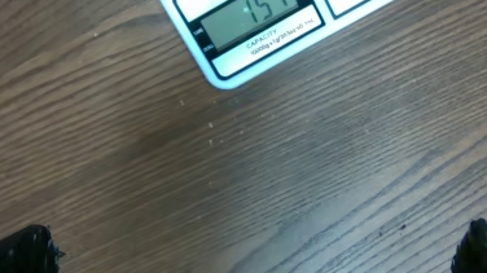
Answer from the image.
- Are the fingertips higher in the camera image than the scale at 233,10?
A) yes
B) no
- B) no
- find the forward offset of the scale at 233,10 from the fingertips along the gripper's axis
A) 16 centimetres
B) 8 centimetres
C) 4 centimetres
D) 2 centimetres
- A) 16 centimetres
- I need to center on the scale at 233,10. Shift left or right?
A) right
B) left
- B) left
